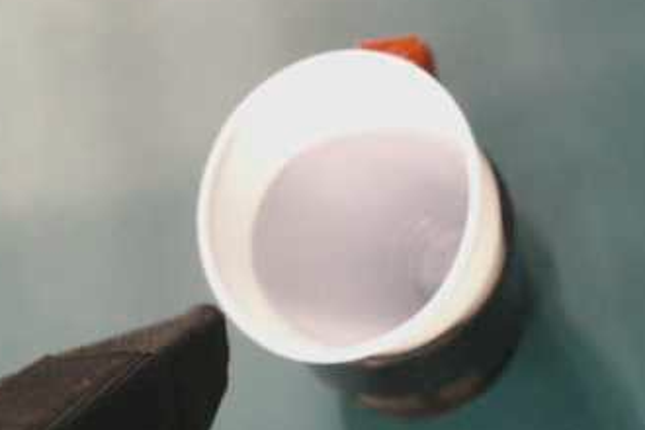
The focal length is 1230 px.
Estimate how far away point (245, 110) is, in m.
0.318
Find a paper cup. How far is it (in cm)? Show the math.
Position in the image: (350, 229)
Edges: (271, 77), (447, 408)
Span in the image = √((447 − 271)² + (408 − 77)²) = 375 px
Real span ≈ 10.9 cm
Distance = focal length × real span ÷ span in the image = 1230 × 10.9 ÷ 375 = 35.8 cm
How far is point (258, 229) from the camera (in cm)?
33.4
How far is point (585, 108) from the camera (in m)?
0.401
